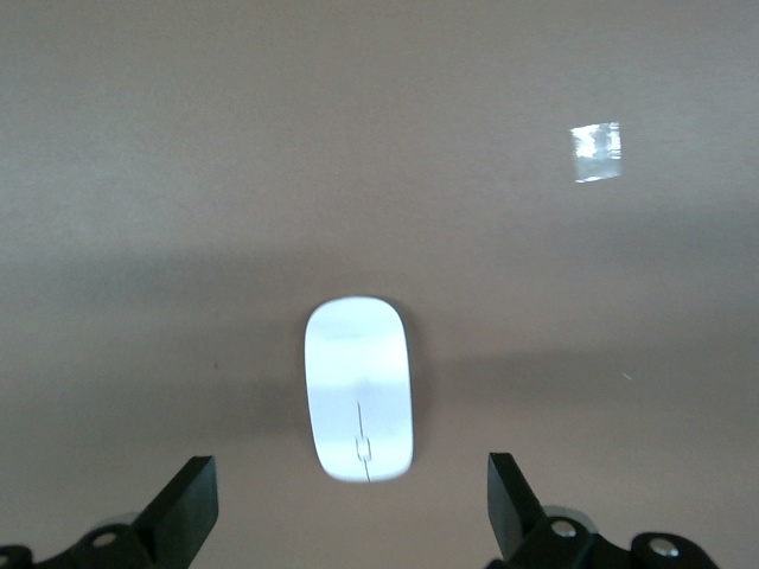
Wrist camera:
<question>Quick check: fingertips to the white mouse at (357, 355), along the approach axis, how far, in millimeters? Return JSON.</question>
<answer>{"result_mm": 97}</answer>
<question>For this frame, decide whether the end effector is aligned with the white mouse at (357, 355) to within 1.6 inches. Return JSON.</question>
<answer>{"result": true}</answer>
